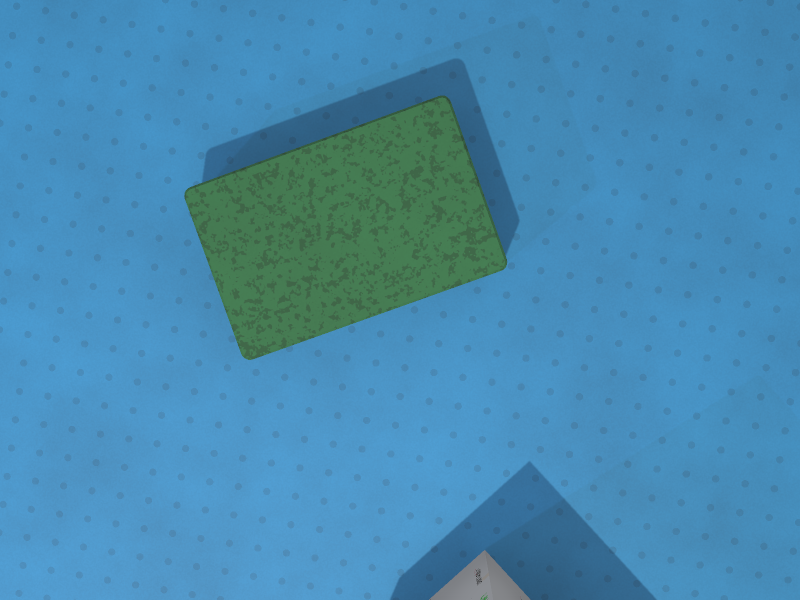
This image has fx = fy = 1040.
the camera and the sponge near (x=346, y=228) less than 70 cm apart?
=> yes
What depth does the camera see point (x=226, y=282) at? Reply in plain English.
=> The depth is 40.9 cm.
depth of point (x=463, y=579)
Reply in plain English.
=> Depth: 42.4 cm.
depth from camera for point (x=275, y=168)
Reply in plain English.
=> The camera is 40.6 cm from point (x=275, y=168).
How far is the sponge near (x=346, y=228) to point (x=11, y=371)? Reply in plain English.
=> Around 15.9 cm, point to point.
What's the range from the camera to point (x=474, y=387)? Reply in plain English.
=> It's about 43.5 cm away.
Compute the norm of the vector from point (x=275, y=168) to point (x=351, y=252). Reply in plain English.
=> Looks like 4.4 cm.
